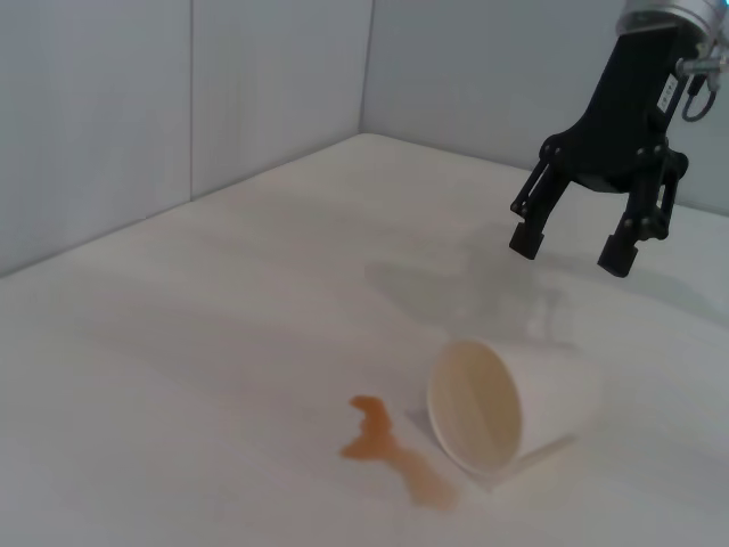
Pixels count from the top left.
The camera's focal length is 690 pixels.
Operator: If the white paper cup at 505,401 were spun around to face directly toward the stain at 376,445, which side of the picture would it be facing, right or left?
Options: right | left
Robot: left
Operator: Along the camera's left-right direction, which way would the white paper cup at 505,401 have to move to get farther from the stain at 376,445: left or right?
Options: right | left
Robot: right
